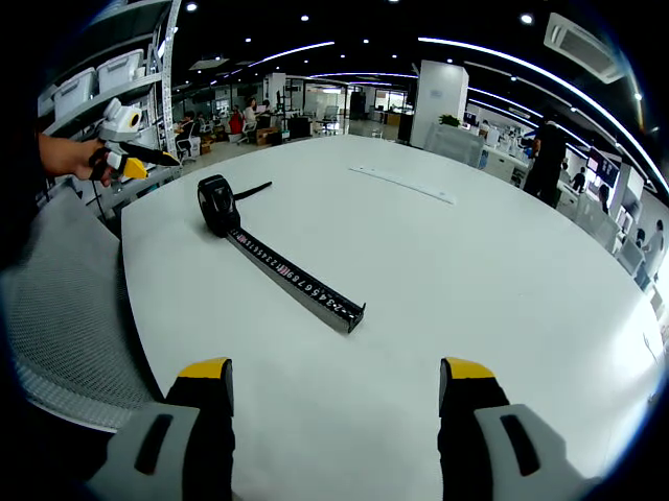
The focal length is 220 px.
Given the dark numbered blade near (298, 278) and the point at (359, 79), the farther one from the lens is the point at (359, 79).
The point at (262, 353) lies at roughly 17.6 cm from the camera.
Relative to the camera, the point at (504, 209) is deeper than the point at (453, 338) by 28.7 cm.
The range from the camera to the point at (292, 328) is 20.0 cm.
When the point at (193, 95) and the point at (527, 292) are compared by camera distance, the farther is the point at (193, 95).
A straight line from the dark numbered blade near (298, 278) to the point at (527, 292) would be 33.3 cm long.
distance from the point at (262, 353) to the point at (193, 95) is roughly 694.6 cm
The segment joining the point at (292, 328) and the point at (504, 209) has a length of 61.5 cm.
